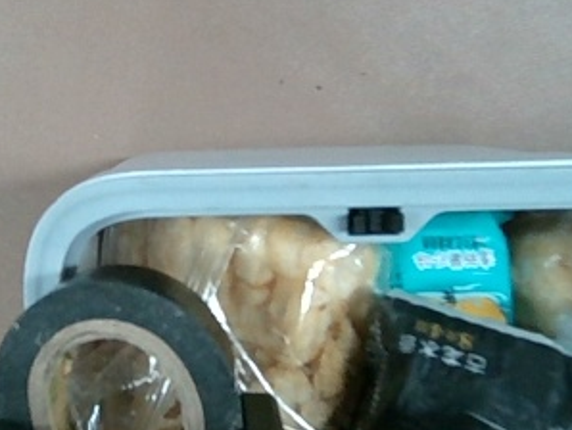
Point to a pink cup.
I don't see a pink cup.
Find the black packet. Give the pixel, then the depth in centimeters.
x=490, y=406, 15 centimeters
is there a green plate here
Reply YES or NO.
NO
